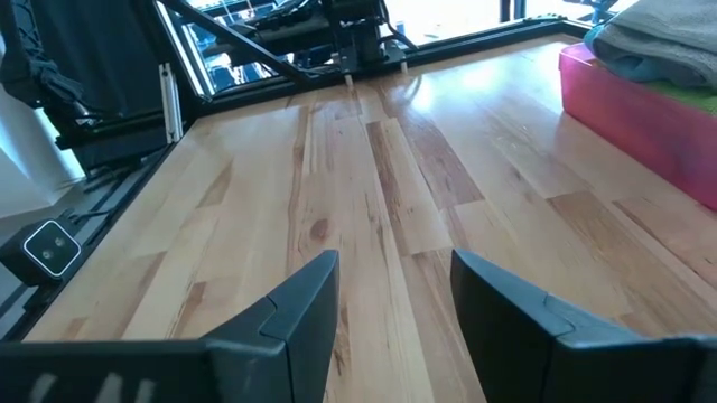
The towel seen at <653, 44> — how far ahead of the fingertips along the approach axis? It's 224 mm.
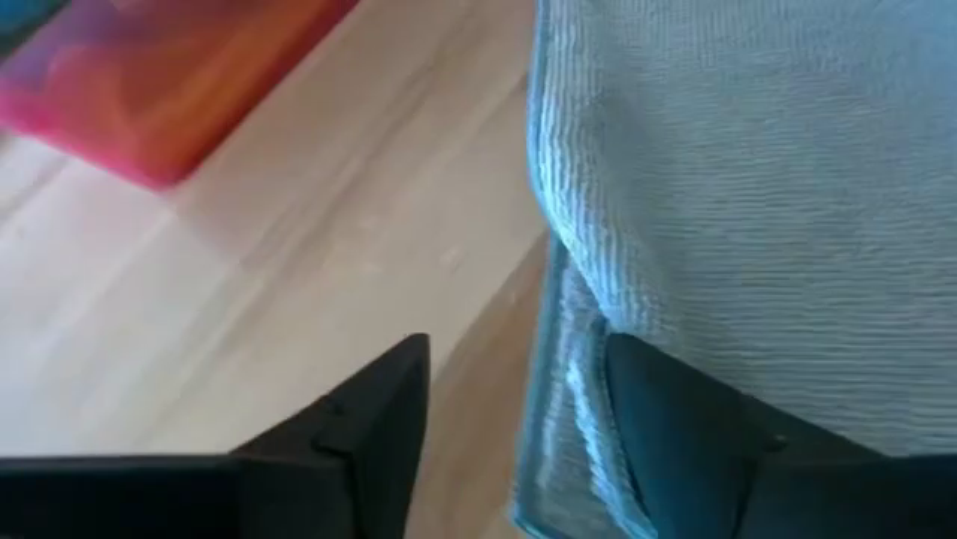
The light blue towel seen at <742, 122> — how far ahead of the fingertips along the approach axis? It's 47 mm.
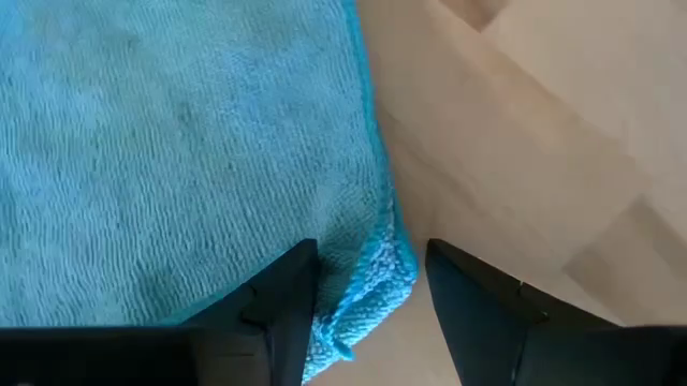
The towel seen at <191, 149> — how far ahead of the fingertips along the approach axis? It's 21 mm.
